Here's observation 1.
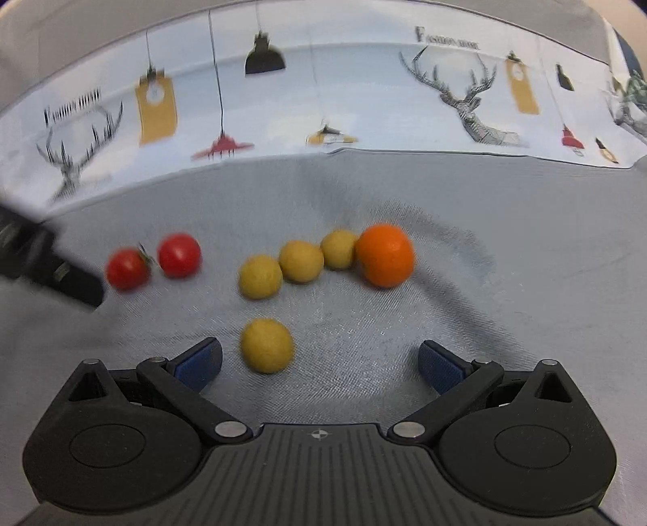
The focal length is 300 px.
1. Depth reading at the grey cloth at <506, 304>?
15.4 cm
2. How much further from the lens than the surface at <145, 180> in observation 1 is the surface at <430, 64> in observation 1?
7.1 cm
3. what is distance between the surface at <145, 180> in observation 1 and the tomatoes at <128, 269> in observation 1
17.4 cm
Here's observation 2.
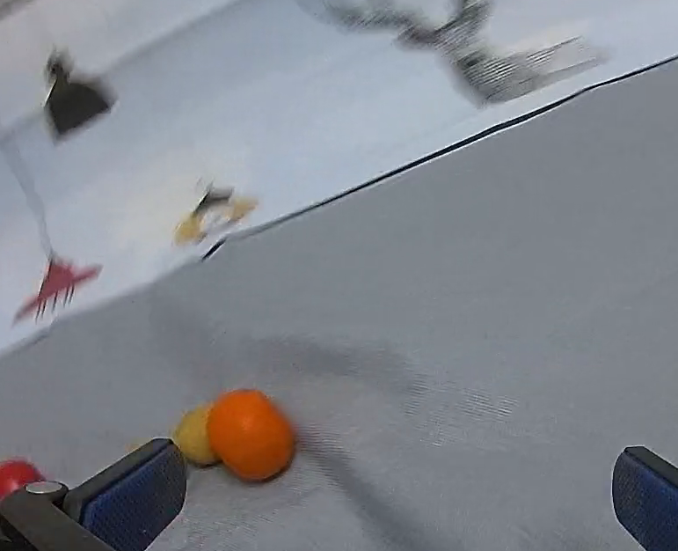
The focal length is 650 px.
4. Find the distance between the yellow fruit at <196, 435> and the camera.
27.2 cm
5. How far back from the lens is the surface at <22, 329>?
42.7 cm
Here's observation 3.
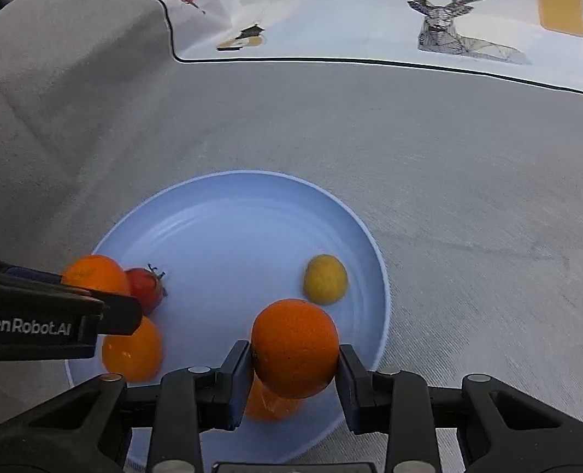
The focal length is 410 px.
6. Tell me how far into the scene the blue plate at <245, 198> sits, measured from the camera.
27.7 cm
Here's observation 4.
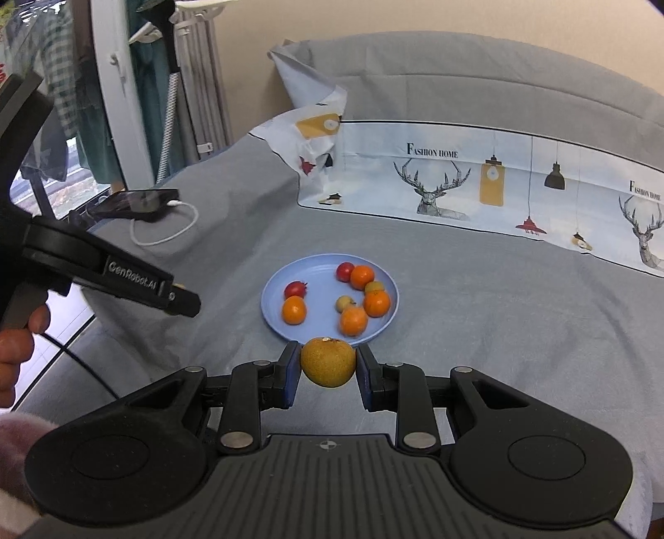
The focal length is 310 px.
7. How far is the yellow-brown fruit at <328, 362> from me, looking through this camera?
12.4 cm
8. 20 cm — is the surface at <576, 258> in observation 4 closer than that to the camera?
no
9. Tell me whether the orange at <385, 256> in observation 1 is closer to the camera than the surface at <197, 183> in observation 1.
yes
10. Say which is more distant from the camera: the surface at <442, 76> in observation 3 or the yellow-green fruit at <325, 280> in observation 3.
the surface at <442, 76> in observation 3
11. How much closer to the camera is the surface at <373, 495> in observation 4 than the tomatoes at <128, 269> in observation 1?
12.8 cm
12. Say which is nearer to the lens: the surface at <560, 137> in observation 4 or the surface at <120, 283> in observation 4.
the surface at <120, 283> in observation 4
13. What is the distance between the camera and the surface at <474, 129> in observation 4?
61.4 cm
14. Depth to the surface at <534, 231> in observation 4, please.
57.7 cm
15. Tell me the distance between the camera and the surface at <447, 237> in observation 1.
19.9 cm
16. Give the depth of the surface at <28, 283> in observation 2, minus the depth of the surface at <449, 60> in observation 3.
10.5 cm
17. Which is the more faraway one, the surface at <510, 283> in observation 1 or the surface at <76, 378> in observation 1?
the surface at <510, 283> in observation 1
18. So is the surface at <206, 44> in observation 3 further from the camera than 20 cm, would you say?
yes
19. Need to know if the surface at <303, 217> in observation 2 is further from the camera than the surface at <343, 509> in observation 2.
yes
